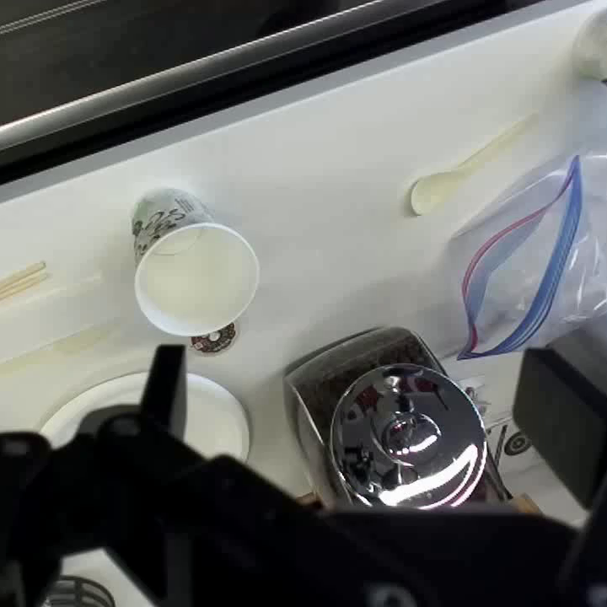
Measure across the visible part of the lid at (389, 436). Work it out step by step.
Real size ≈ 13.3 cm
Edge pixels: (330, 436), (485, 436)
Size in the image = 485 - 330 = 155 px
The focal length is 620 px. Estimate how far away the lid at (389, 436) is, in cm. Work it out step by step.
Distance from the camera = focal length × real size / size in the image = 620 × 13.3 / 155 = 53.2 cm
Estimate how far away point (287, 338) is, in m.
0.622
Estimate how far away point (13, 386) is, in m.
0.560
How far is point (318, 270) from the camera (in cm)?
58.9
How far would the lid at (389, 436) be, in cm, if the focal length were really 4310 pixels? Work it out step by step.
Distance from the camera = focal length × real size / size in the image = 4310 × 13.3 / 155 = 369.8 cm
